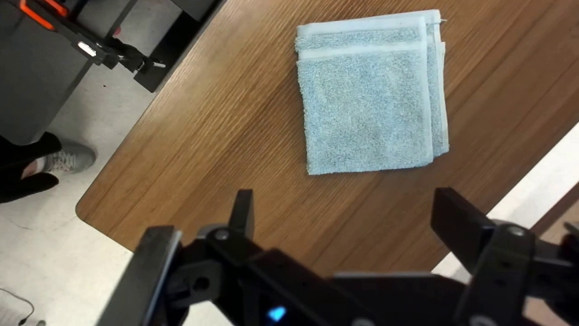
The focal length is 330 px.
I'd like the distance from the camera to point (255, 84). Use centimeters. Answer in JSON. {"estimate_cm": 40.7}
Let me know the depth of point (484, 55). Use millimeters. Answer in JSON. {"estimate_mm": 410}
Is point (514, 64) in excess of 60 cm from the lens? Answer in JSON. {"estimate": false}
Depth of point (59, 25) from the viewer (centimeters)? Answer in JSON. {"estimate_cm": 35.9}
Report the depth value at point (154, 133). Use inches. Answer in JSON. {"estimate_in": 16.3}
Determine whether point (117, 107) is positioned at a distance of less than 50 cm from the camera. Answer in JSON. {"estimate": false}
